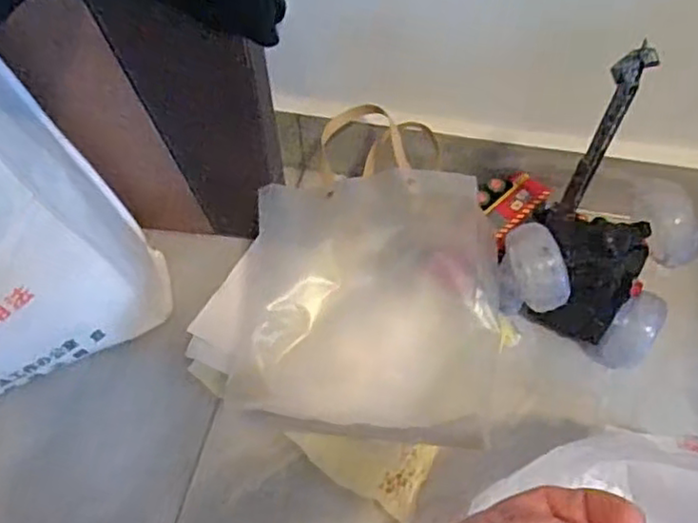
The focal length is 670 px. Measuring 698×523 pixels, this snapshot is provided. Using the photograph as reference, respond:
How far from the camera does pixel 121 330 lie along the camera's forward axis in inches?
25.71

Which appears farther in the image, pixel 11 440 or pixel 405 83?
pixel 405 83

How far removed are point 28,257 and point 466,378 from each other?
14.52 inches

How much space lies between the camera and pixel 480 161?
70.2cm

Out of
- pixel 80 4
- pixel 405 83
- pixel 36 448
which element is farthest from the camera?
pixel 405 83

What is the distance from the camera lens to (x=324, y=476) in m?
0.591

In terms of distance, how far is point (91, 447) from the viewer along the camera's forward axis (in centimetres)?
63.0

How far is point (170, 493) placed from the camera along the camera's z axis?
600mm

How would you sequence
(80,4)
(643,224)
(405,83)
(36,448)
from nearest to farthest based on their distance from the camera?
(80,4) < (643,224) < (36,448) < (405,83)

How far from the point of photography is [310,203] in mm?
626

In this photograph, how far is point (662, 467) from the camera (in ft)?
1.376

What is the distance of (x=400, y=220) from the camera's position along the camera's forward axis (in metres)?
0.593

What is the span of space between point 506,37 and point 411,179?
25.0cm

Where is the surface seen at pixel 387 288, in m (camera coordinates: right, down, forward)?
(0.032, 0.023, 0.567)

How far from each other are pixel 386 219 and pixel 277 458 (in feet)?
0.771

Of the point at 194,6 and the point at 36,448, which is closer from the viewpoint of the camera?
the point at 194,6

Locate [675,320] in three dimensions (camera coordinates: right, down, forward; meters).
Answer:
(0.330, 0.060, 0.681)

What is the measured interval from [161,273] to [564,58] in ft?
1.645

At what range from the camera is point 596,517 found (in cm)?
26.6

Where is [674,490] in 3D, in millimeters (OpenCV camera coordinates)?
(199, 140, 411)

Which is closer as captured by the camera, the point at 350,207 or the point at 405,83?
the point at 350,207

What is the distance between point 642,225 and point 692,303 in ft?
0.549

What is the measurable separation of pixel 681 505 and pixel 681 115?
1.448 feet
